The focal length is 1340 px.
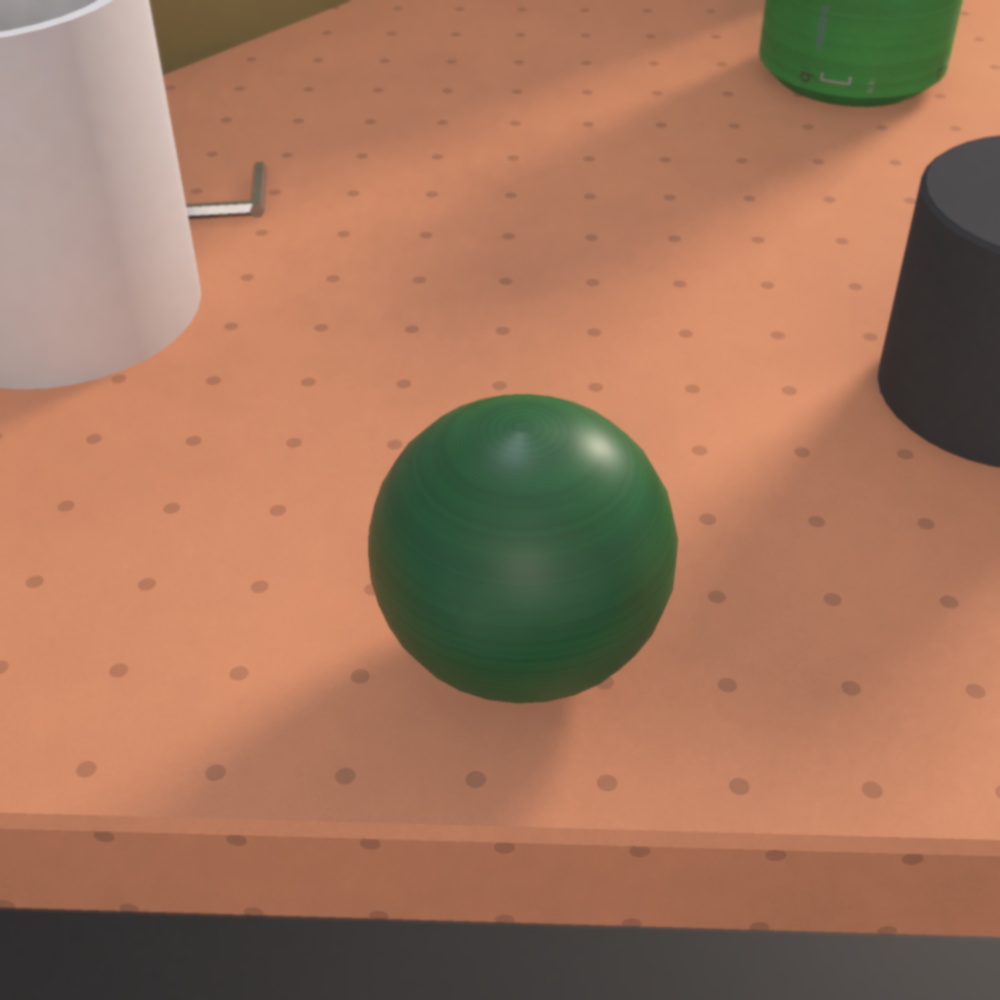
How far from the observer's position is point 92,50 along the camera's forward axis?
28.9 centimetres

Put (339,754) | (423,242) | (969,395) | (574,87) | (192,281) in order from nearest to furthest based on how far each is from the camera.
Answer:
(339,754) → (969,395) → (192,281) → (423,242) → (574,87)

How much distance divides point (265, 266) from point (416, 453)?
6.25 inches

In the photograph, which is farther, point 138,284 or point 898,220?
point 898,220

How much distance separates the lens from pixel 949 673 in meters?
0.261

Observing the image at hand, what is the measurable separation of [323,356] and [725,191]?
14.1 centimetres

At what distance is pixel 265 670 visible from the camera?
0.262 metres

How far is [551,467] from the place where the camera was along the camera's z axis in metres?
0.223

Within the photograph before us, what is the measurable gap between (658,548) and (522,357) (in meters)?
0.120

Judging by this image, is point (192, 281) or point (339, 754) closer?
point (339, 754)

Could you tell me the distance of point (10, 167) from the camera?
29.3 centimetres

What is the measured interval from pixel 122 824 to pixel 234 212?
0.687 ft

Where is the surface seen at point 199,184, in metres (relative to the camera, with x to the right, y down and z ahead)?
(-0.092, -0.096, 0.408)

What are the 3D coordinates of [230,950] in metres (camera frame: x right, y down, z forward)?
(-0.220, 0.367, 1.092)

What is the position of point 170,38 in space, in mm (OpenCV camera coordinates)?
(-114, -159, 462)

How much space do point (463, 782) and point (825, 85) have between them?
0.293 m

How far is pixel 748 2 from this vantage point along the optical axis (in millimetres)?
513

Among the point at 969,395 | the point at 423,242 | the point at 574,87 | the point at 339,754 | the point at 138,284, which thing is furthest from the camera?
the point at 574,87

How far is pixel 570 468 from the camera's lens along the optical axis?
0.733 ft

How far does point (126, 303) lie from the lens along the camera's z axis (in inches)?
12.89

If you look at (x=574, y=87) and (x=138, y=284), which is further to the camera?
(x=574, y=87)

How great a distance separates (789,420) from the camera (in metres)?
0.320

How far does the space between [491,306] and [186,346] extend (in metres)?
0.080
